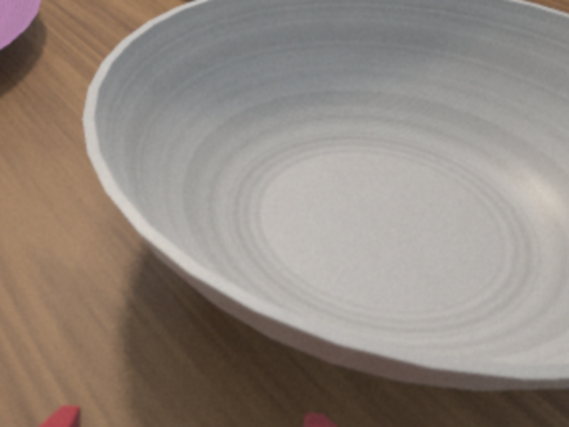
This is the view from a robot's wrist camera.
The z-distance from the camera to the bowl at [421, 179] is 23.2 cm.
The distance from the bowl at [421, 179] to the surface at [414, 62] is 5.3 cm.
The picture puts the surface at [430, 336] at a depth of 17.3 cm.
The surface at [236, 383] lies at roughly 15.9 cm from the camera.
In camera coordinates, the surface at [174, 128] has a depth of 20.7 cm.
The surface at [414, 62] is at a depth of 25.5 cm.
